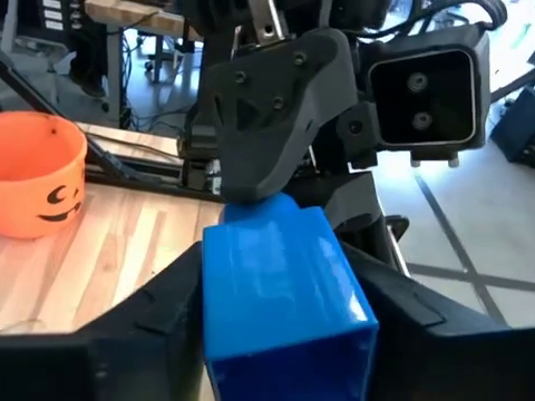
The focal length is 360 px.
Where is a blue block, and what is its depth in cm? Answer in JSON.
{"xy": [291, 326], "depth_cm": 6.8}
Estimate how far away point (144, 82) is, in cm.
256.4
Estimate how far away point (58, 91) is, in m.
2.19
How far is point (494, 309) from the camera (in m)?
1.71
